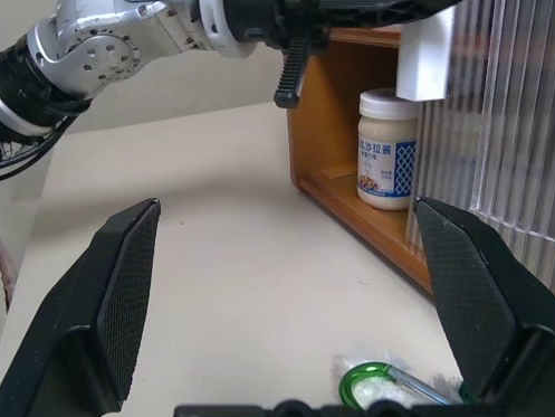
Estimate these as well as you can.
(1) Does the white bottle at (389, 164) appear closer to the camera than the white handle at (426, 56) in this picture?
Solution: nope
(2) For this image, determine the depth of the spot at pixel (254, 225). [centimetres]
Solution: 39.8
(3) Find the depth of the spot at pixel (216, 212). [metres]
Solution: 0.419
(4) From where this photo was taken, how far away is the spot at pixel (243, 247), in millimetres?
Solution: 368
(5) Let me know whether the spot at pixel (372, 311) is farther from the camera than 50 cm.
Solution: nope
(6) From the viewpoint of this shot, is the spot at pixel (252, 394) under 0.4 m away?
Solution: yep
